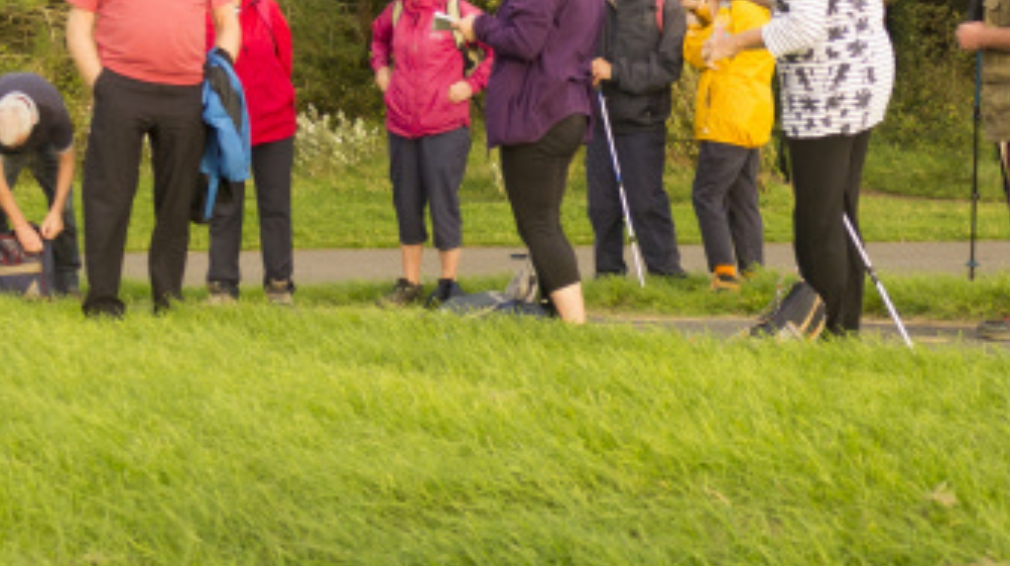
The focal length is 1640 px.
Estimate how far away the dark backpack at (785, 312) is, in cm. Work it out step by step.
Opposite edges: (747, 331), (823, 330)
Physical span ≈ 30.4 cm
Span in the image = √((823 − 747)² + (331 − 330)²) = 76 px
Distance from the camera = focal length × physical span ÷ span in the image = 1640 × 30.4 ÷ 76 = 656.0 cm
